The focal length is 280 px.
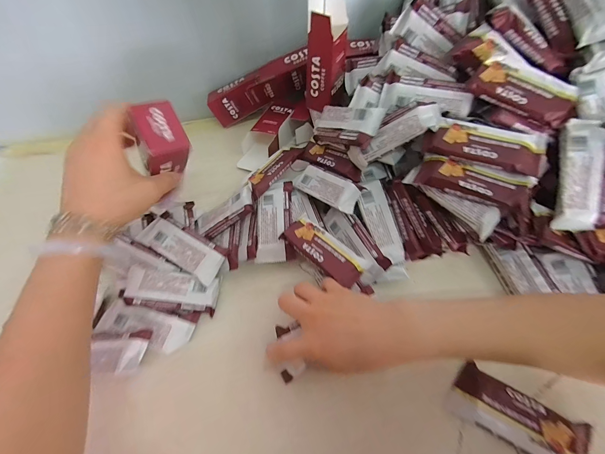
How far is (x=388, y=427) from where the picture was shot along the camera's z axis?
28.7 centimetres

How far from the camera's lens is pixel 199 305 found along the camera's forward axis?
0.34 m

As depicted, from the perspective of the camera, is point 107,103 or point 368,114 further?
point 368,114

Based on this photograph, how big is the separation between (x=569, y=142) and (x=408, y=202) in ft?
0.57

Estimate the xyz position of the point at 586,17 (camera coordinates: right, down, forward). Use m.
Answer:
(0.312, -0.230, 0.306)

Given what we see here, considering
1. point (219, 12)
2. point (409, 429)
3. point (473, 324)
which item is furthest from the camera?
point (219, 12)

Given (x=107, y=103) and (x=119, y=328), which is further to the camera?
(x=119, y=328)

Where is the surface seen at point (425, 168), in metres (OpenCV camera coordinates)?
(0.138, -0.066, 0.313)

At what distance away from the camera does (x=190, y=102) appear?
21.33 inches

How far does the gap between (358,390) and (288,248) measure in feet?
0.60

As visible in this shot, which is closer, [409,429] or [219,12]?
[409,429]

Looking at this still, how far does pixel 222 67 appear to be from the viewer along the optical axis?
19.93 inches

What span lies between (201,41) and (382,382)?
583 mm

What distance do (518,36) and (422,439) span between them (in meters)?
0.45

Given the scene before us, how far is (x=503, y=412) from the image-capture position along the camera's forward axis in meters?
0.27

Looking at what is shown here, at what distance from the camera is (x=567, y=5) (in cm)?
31.9

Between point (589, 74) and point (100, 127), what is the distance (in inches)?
19.88

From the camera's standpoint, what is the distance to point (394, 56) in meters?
0.38

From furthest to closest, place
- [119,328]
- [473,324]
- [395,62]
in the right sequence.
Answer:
[395,62]
[119,328]
[473,324]

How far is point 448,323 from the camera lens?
0.26 metres

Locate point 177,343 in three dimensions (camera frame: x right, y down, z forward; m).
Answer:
(-0.146, 0.136, 0.326)

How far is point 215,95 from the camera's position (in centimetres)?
50.1

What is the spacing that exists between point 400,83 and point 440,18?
0.304ft
